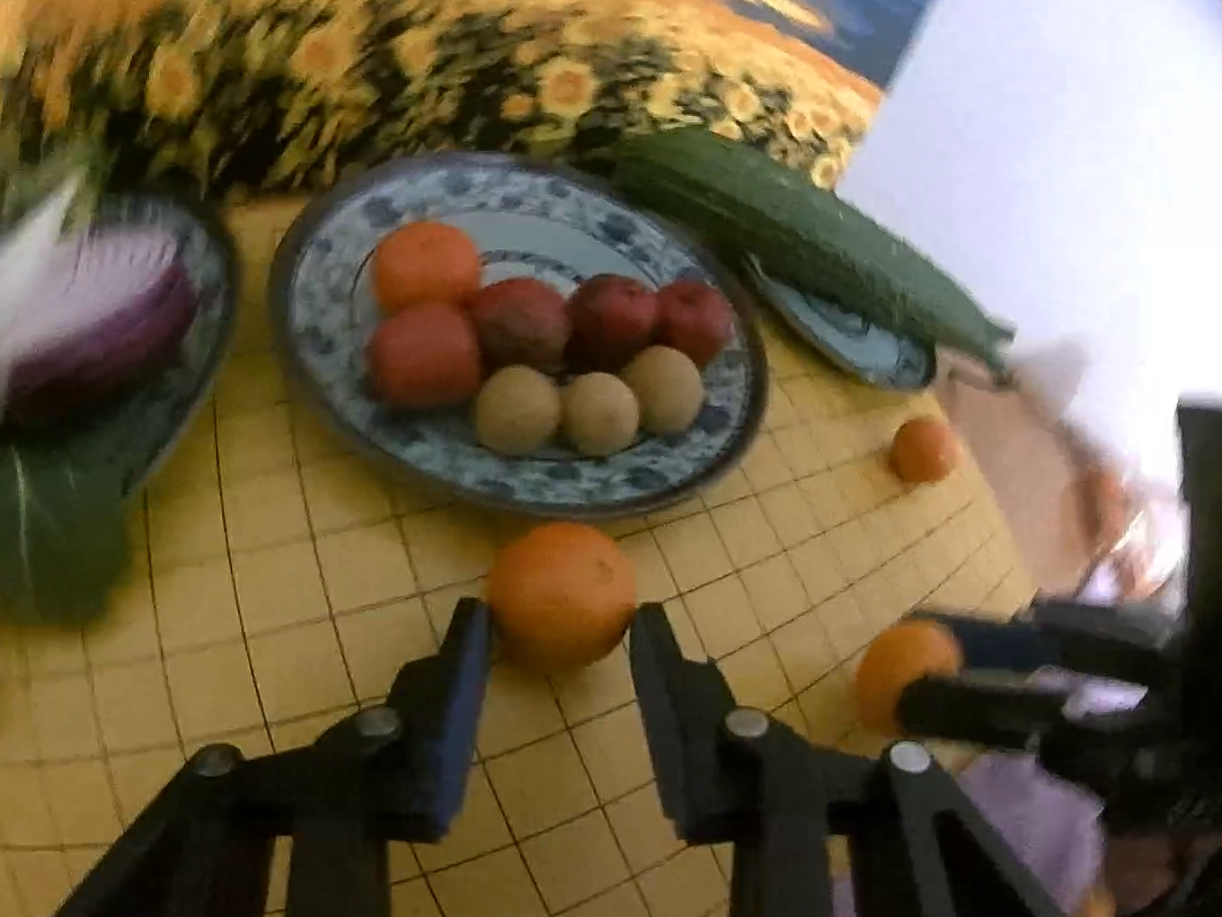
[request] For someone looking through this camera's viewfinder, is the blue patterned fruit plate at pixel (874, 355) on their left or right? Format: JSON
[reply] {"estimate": "right"}
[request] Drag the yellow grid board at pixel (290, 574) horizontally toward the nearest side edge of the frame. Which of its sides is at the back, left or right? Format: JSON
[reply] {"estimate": "right"}
